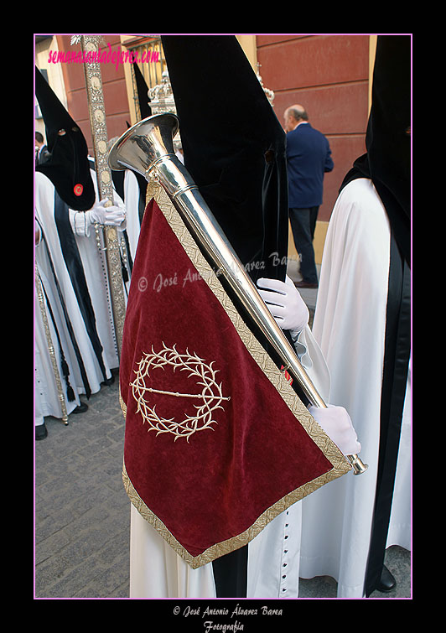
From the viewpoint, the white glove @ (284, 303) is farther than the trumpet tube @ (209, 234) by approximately 0.24 m.
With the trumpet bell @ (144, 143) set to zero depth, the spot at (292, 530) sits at 0.41 m.
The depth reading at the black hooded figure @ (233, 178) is 1.60 m.
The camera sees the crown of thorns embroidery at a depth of 1.49 m.
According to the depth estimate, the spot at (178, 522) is 1.60 m from the camera.
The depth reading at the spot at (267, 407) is 1.52 m.
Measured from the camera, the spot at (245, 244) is 1.69 m away.
